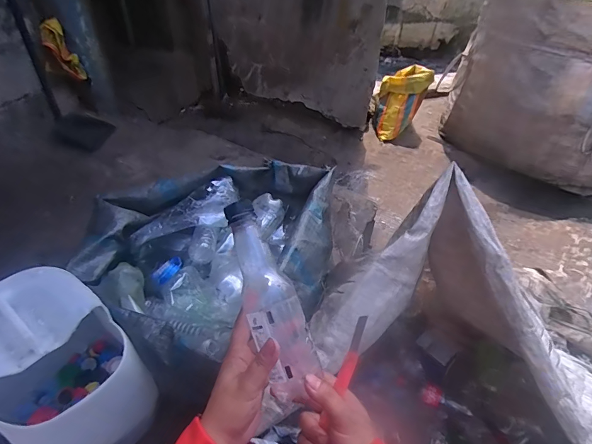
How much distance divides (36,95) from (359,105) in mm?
1673

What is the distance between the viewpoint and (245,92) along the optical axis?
259.4 centimetres

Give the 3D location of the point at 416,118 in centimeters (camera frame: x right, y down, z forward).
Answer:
(84.2, -71.6, 261.4)

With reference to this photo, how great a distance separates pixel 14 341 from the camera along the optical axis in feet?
1.756

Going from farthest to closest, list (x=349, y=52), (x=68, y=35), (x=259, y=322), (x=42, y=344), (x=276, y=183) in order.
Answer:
1. (x=349, y=52)
2. (x=68, y=35)
3. (x=276, y=183)
4. (x=42, y=344)
5. (x=259, y=322)

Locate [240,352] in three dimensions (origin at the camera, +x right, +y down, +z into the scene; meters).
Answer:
(-0.055, 0.129, 0.347)

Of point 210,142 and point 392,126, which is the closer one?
point 210,142

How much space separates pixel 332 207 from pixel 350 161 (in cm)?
134.5

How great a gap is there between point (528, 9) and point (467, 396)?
1.710 m

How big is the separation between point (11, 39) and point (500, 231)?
2.208 meters

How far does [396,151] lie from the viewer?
2356mm

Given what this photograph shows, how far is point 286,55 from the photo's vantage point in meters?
2.255

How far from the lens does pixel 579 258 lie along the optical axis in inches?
64.65

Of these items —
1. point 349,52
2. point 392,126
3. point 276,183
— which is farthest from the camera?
point 392,126

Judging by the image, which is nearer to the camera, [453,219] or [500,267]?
[500,267]

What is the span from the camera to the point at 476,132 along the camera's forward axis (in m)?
2.245

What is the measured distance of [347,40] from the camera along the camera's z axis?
204.9 centimetres

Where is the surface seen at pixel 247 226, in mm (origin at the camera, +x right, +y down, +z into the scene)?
(-48, 5, 356)

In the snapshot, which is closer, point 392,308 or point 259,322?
point 259,322

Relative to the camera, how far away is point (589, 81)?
167.5 cm

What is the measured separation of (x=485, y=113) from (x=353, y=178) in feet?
2.771

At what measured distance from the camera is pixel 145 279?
0.907 m

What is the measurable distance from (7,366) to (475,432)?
3.177ft
